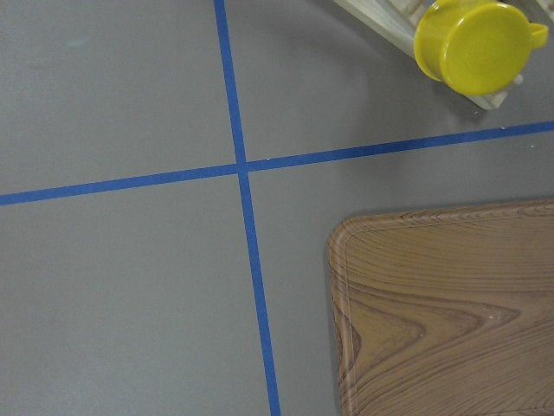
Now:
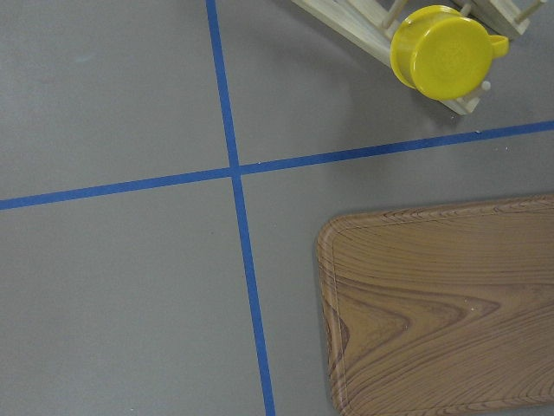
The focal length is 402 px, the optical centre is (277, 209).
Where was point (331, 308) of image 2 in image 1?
[343, 315]
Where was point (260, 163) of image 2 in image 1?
[268, 159]
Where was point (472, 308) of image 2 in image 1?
[490, 316]
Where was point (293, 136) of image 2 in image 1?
[305, 130]
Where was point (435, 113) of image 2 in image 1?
[458, 108]
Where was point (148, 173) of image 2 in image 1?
[148, 169]
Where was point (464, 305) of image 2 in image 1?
[482, 313]
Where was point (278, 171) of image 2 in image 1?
[288, 168]
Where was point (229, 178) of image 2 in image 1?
[236, 176]
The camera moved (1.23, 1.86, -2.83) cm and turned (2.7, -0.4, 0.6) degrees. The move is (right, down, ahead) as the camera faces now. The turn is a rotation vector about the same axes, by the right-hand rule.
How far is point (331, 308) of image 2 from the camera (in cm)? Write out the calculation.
In image 1: (343, 315)
Lens distortion: small
Corrected for the turn = (343, 315) rotated by (-2.7, 0.4, -0.6) degrees = (348, 335)
Shift in y = 335 − 308 = 27 px
Pixels from centre = 335 − 209 = 126 px
Depth = (focal length × move down − pixels from centre × move ahead) ÷ shift = (402 × 1.86 − 126 × (-2.83)) ÷ 27 = (747.72 − (-356.58)) ÷ 27 = 1104.3 ÷ 27 = 40.9 cm
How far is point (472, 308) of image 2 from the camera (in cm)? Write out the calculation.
In image 1: (490, 316)
Lens distortion: small
Corrected for the turn = (490, 316) rotated by (-2.7, 0.4, -0.6) degrees = (498, 335)
Shift in y = 335 − 308 = 27 px
Pixels from centre = 335 − 209 = 126 px
Depth = (focal length × move down − pixels from centre × move ahead) ÷ shift = (402 × 1.86 − 126 × (-2.83)) ÷ 27 = (747.72 − (-356.58)) ÷ 27 = 1104.3 ÷ 27 = 40.9 cm
